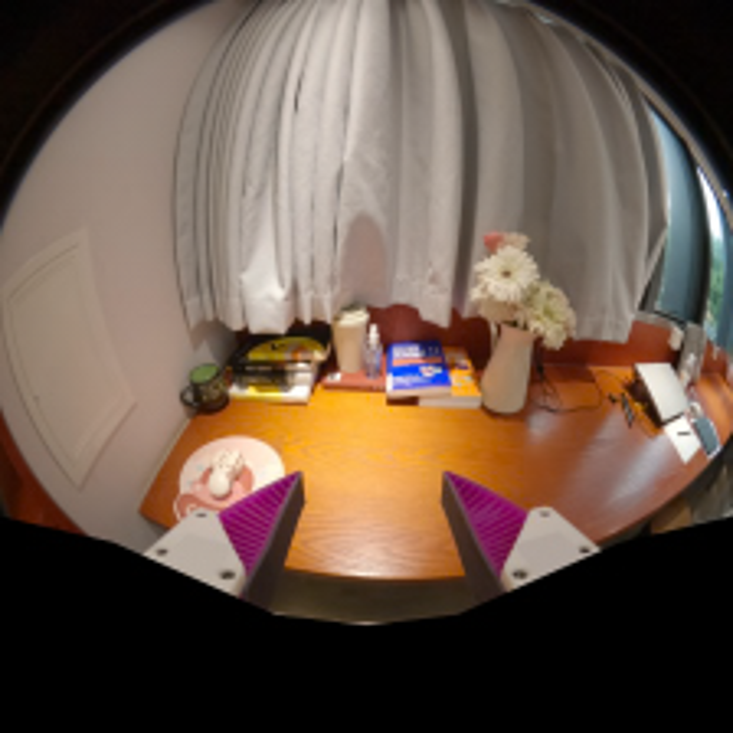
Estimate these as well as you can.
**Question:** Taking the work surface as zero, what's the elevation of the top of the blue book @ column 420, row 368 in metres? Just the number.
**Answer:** 0.062

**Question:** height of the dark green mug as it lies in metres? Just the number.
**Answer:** 0.100

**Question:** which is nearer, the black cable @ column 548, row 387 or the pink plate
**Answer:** pink plate

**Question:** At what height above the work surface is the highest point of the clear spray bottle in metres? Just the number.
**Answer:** 0.141

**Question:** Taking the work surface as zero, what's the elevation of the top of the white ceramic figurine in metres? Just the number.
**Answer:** 0.038

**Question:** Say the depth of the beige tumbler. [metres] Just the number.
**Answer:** 0.655

